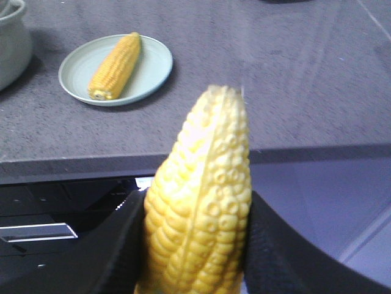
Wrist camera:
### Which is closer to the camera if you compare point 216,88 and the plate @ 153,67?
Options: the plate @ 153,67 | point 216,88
point 216,88

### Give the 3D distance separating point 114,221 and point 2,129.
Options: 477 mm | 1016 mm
477 mm

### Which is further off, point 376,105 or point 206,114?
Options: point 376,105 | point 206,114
point 376,105

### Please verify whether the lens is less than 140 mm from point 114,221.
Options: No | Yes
Yes

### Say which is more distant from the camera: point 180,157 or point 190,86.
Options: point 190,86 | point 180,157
point 190,86

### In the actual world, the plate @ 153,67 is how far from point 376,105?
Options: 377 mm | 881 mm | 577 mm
377 mm

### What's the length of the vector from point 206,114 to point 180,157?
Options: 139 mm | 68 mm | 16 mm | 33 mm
16 mm

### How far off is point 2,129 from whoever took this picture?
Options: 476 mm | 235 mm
476 mm

